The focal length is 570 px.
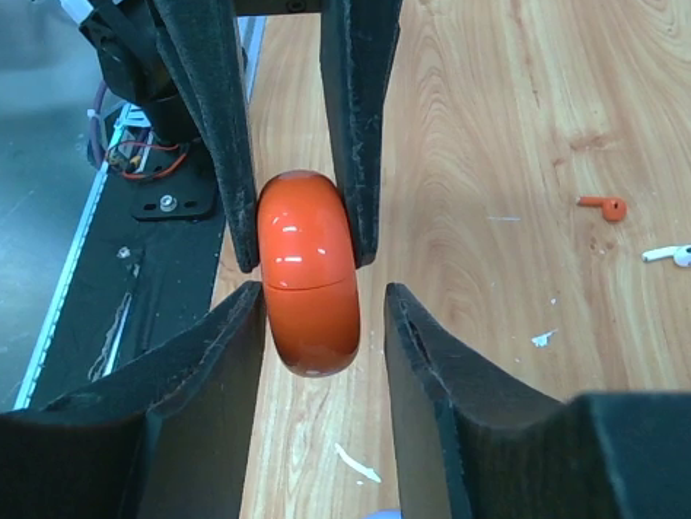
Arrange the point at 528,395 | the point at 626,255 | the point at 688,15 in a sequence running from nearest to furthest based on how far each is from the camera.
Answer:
the point at 528,395, the point at 626,255, the point at 688,15

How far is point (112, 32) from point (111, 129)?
0.18 m

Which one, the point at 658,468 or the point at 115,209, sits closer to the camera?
the point at 658,468

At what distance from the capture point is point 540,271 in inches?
15.06

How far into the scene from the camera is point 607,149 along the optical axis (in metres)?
0.42

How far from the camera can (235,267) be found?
426 mm

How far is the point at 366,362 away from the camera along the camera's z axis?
37.2cm

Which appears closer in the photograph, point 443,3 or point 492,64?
point 492,64

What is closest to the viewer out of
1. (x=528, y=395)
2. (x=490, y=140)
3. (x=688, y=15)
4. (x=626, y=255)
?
(x=528, y=395)

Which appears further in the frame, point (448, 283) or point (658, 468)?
point (448, 283)

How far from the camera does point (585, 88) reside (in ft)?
1.50

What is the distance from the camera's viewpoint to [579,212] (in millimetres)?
400

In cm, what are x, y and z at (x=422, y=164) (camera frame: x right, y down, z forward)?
(6.1, -7.6, 44.6)

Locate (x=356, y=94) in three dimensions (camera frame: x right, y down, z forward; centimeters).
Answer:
(0.2, -3.5, 11.6)

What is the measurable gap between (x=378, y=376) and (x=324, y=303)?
0.26 meters

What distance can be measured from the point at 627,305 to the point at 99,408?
1.177 ft

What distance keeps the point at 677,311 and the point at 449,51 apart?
0.29m

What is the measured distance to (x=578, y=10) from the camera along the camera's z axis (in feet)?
1.65

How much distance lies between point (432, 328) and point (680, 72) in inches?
17.88

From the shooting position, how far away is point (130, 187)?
0.48 meters

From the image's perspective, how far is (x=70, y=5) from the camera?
14.16 inches

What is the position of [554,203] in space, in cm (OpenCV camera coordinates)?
(15.2, -4.1, 40.8)
